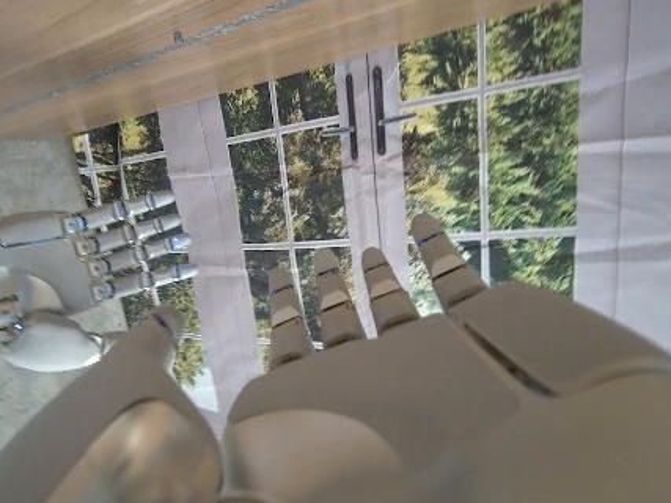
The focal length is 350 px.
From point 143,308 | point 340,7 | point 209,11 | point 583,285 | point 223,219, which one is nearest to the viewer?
point 209,11

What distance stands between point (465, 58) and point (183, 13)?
1.313ft

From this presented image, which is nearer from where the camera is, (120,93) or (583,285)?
(120,93)

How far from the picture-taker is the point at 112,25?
290mm

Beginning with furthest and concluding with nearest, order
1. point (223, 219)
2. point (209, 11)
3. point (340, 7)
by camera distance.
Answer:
1. point (223, 219)
2. point (340, 7)
3. point (209, 11)

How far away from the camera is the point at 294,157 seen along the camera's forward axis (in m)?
0.631

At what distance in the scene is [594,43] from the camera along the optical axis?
19.46 inches

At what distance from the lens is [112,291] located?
0.311 meters

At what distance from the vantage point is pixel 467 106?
21.44 inches

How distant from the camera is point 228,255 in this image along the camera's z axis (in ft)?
2.360

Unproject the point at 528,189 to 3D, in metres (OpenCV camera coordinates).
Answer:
(0.276, -0.083, 0.550)

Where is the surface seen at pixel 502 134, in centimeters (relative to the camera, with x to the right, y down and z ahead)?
(23.6, -15.6, 54.2)

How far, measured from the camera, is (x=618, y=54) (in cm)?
49.2

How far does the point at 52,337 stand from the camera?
0.875 feet

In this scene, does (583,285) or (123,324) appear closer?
(583,285)

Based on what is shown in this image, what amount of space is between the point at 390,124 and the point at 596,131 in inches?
10.58

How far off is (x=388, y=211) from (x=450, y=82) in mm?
195

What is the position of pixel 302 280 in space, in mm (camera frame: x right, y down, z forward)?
(-70, 53, 685)

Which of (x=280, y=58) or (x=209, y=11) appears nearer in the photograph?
(x=209, y=11)

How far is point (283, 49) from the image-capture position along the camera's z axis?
0.453 meters

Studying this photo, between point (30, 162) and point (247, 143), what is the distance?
50.5cm

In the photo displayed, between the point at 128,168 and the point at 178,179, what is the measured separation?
141 millimetres

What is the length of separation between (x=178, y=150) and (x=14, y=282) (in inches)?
19.36
